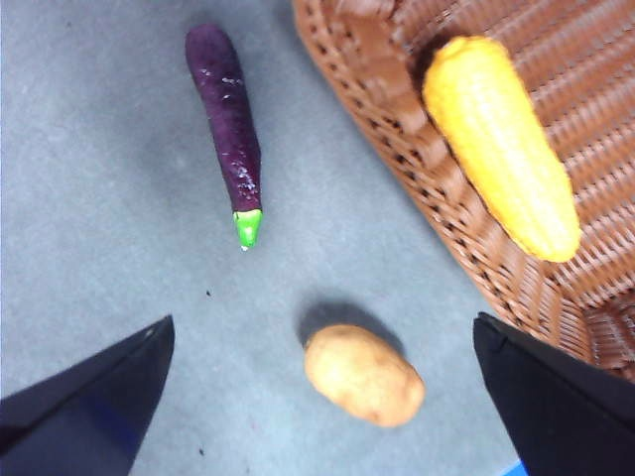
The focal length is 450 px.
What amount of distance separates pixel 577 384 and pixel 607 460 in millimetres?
14

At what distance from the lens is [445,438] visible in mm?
370

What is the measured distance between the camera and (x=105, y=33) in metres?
0.37

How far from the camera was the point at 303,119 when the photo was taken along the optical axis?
376 millimetres

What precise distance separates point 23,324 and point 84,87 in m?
0.19

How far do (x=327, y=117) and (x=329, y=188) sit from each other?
2.37 inches

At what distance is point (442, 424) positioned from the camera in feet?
1.22

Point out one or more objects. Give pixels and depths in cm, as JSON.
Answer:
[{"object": "yellow ridged vegetable", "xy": [501, 144], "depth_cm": 26.0}]

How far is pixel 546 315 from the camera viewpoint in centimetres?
30.4

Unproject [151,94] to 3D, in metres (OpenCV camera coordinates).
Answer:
(-0.141, -0.117, 0.368)

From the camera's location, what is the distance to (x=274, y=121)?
37.4 cm

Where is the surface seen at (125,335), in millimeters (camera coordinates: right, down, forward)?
(-157, 76, 355)

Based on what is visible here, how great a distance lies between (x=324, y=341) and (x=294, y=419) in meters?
0.09

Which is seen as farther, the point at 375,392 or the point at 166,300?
the point at 166,300

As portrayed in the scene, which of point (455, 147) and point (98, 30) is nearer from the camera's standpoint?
point (455, 147)

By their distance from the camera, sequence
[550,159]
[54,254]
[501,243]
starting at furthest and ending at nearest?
[54,254] > [501,243] > [550,159]

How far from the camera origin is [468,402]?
0.37 meters

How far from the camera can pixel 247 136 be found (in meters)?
0.34
